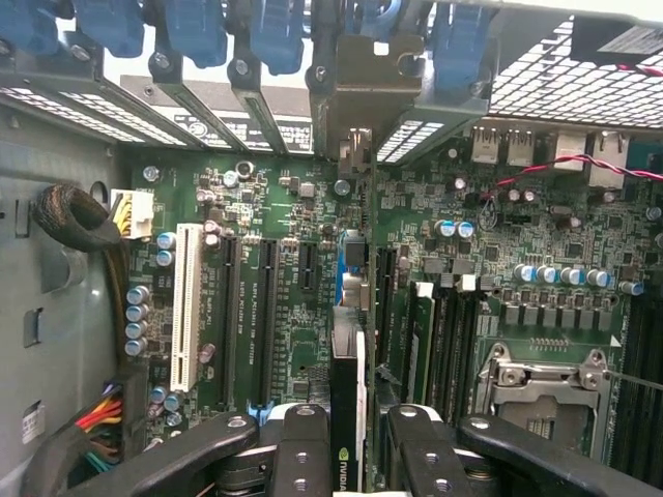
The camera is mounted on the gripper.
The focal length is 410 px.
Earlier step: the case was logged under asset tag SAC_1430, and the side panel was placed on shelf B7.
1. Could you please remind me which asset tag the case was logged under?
The case was logged under asset tag SAC_1430.
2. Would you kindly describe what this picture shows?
It shows the inside of a computer case, with a green circuit board, expansion slots, cables and an upright NVIDIA card between the dark fingers of a gripper.
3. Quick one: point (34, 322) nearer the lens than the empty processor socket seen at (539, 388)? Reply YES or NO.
YES
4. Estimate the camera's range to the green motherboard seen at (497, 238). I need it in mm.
219 mm
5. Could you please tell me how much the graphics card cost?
Sorry, I can't tell.
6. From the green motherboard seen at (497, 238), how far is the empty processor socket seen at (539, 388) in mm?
85 mm
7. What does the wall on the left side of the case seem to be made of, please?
It seems to be made of grey metal.
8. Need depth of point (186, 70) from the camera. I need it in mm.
105 mm
